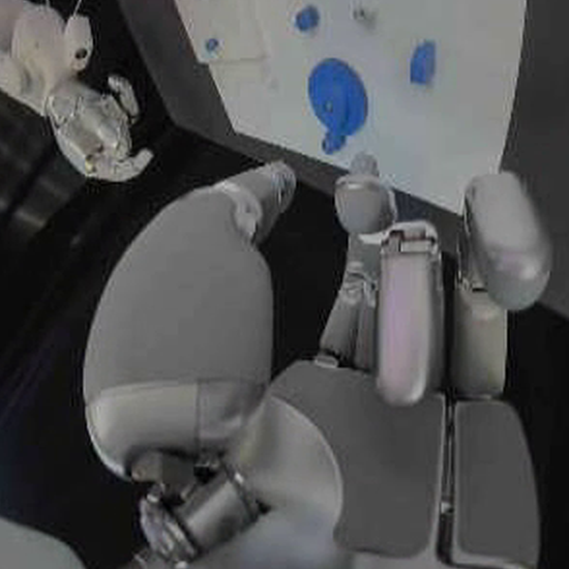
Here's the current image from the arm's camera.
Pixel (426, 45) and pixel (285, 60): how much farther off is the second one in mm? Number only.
110
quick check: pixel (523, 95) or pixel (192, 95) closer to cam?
pixel (523, 95)
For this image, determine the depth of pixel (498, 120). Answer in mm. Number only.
123
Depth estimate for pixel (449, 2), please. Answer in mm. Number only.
95
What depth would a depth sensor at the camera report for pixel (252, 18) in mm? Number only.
208
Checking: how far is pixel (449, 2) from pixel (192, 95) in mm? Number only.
497
